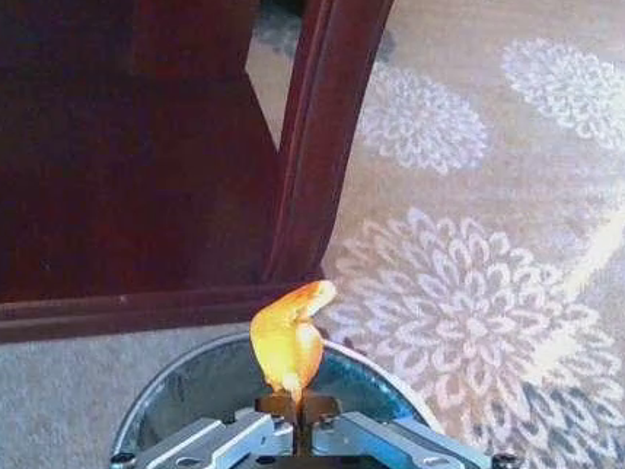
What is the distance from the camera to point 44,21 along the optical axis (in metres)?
0.778

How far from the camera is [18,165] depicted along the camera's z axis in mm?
717

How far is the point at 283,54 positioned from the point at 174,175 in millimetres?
501

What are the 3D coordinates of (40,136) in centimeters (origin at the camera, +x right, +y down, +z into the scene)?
(-37.1, -13.4, 75.7)

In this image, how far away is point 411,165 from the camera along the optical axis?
104.4 centimetres

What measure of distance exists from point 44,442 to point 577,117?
4.098ft

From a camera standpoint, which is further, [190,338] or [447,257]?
[447,257]

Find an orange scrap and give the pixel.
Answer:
(290, 334)

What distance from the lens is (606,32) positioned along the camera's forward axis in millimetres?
1713

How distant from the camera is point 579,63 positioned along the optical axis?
1.521 meters

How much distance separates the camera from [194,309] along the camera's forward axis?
2.211ft

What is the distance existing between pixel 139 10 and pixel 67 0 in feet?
0.315

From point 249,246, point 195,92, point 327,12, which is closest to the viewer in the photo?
point 327,12

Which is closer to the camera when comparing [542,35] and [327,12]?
[327,12]

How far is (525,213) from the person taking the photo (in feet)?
3.410

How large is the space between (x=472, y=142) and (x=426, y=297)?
0.434 m

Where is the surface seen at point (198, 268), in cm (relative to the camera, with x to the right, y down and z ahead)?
(-14.0, 4.2, 69.1)

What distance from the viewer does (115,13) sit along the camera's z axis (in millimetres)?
804
